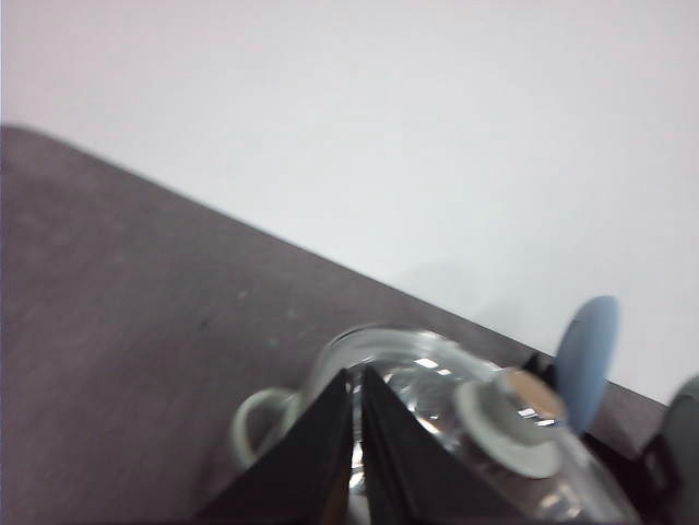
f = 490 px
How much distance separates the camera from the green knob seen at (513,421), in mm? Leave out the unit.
287

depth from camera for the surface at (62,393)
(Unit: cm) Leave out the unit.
37.3

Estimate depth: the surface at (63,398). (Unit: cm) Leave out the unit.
37.0

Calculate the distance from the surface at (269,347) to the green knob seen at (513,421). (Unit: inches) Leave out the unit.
12.5

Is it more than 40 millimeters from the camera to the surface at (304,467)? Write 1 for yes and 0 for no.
1

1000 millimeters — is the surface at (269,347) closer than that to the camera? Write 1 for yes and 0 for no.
1

